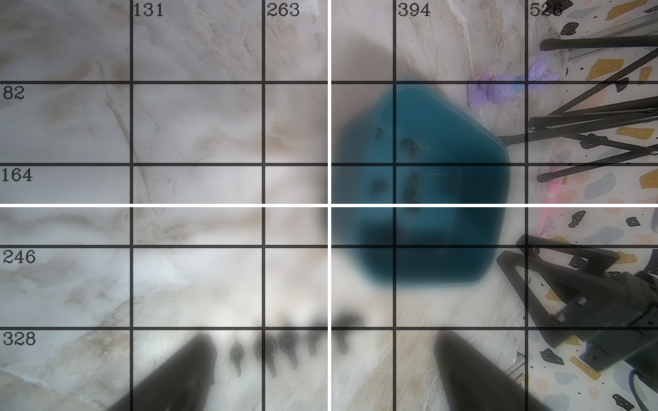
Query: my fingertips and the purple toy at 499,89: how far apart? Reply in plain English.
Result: The purple toy at 499,89 is located 360 mm from the end effector's fingertips.
